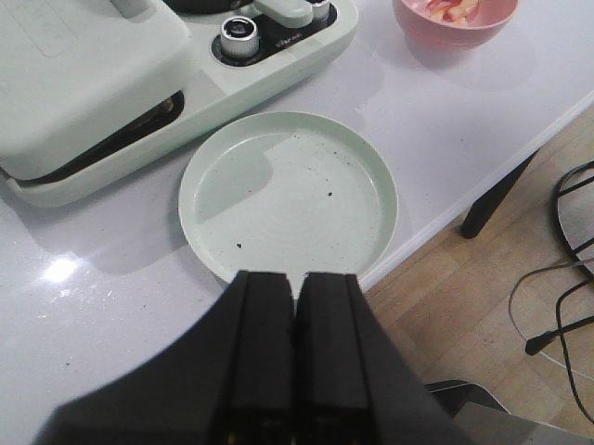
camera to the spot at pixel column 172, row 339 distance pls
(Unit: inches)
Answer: 13 inches
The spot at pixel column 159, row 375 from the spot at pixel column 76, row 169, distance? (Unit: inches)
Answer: 12 inches
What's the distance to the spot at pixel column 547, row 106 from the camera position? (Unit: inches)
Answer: 19 inches
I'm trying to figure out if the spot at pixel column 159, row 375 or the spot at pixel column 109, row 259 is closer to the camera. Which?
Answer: The spot at pixel column 159, row 375
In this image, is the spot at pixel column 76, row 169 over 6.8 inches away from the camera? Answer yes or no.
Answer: Yes
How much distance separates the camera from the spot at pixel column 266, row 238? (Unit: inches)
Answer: 15 inches
